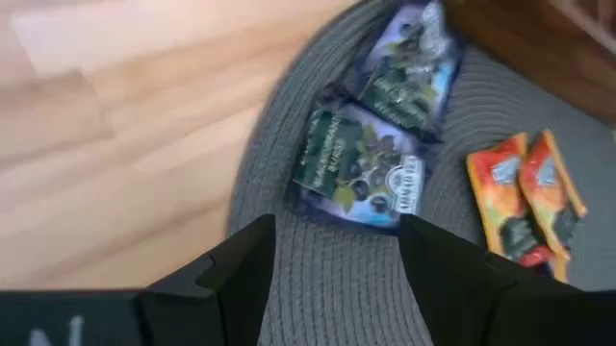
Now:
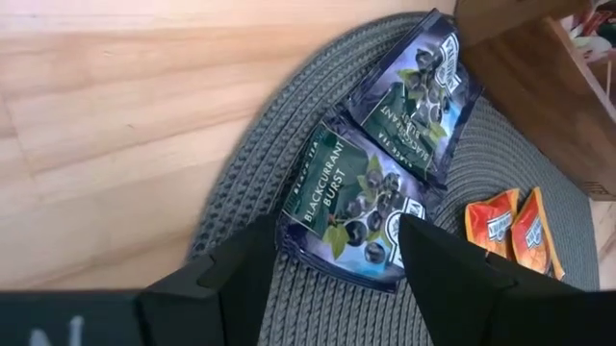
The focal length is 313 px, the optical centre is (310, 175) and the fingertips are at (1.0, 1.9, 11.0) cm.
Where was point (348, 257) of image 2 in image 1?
[357, 211]
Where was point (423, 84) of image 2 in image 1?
[408, 53]
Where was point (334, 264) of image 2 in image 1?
[347, 219]
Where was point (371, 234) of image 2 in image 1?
[373, 189]
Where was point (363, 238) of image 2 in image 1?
[367, 194]
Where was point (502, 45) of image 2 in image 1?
[485, 1]
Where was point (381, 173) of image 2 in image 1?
[376, 137]
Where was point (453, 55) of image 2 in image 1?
[436, 20]
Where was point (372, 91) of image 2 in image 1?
[365, 67]
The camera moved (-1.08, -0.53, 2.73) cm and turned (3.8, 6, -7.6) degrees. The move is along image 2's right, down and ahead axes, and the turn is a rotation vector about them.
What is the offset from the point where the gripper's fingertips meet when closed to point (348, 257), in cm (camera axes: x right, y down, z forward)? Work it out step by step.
In image 1: (357, 211)
Lens distortion: small
Without the rotation = (357, 211) rotated by (-3.8, -6, 7.6) degrees = (318, 236)
Shift in x = 318 − 348 = -30 px
Pixels from centre = 318 − 310 = 8 px
Depth = (focal length × move right − pixels from centre × move ahead) ÷ shift = (313 × (-1.08) − 8 × 2.73) ÷ (-30) = (-338.04 − 21.84) ÷ (-30) = -359.88 ÷ (-30) = 12.0 cm
Right of the camera = (x − centre x) × depth ÷ focal length = (348 − 310) × 12.0 ÷ 313 = 1.5 cm
Down from the camera = (y − centre y) × depth ÷ focal length = (257 − 175) × 12.0 ÷ 313 = 3.1 cm
From the fingertips = (right, down, depth) − fingertips = (1.5, 3.1, 12.0) − (1.0, 1.9, 11.0) = (0.5, 1.2, 1.0) cm
Between the fingers? maybe
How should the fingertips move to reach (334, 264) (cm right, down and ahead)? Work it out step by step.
In image 1: (347, 219)
Lens distortion: small
Without the rotation = (347, 219) rotated by (-3.8, -6, 7.6) degrees = (307, 242)
Shift in x = 307 − 334 = -27 px
Pixels from centre = 307 − 310 = -3 px
Depth = (focal length × move right − pixels from centre × move ahead) ÷ shift = (313 × (-1.08) − (-3) × 2.73) ÷ (-27) = (-338.04 − (-8.19)) ÷ (-27) = -329.85 ÷ (-27) = 12.2 cm
Right of the camera = (x − centre x) × depth ÷ focal length = (334 − 310) × 12.2 ÷ 313 = 0.9 cm
Down from the camera = (y − centre y) × depth ÷ focal length = (264 − 175) × 12.2 ÷ 313 = 3.5 cm
From the fingertips = (right, down, depth) − fingertips = (0.9, 3.5, 12.2) − (1.0, 1.9, 11.0) = (-0.1, 1.6, 1.2) cm
Between the fingers? no
